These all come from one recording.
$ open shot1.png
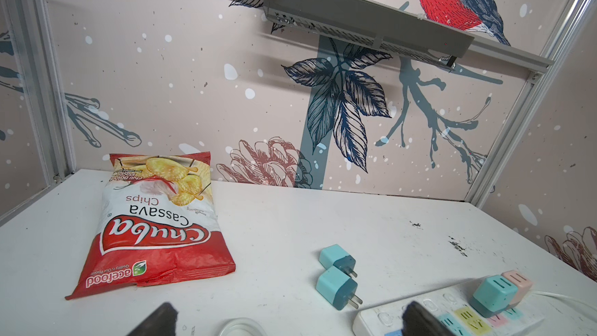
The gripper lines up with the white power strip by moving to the right.
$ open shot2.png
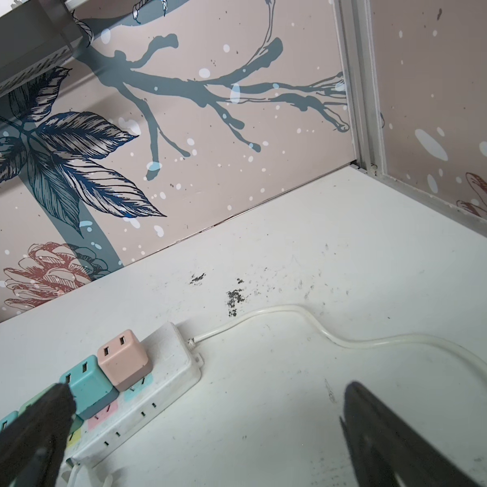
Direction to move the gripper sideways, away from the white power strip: right.
